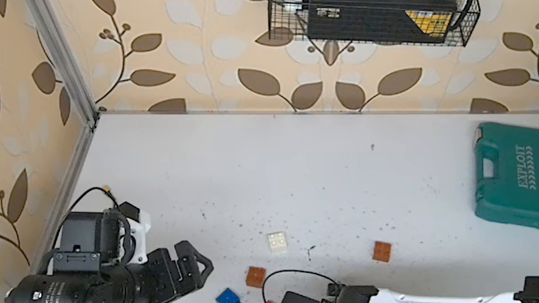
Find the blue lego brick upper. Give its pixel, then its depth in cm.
(227, 299), 91.5 cm
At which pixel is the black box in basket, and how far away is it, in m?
(434, 3), 0.836 m
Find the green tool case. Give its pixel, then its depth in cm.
(525, 175), 104.3 cm
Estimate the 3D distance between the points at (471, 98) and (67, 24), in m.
0.944
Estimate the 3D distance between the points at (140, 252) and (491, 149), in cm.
79.0
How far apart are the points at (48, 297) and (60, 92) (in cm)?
79.9
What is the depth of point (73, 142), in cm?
123.0
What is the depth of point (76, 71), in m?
1.157
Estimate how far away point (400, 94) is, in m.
1.222
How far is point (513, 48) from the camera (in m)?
1.118
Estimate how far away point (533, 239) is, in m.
1.008
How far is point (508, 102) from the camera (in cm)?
123.4
